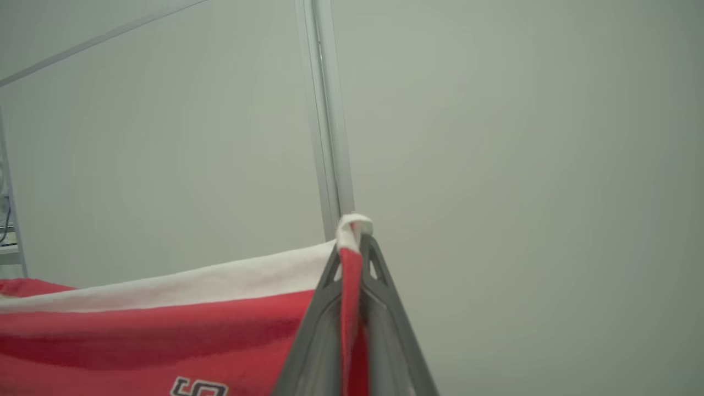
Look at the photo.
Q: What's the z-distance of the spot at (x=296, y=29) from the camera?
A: 54.7 centimetres
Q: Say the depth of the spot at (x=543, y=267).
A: 46.7 centimetres
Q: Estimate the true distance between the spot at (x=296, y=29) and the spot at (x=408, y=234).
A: 47.4 centimetres
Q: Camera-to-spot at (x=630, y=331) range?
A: 43.9 centimetres
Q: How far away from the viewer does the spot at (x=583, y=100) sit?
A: 43.3 centimetres
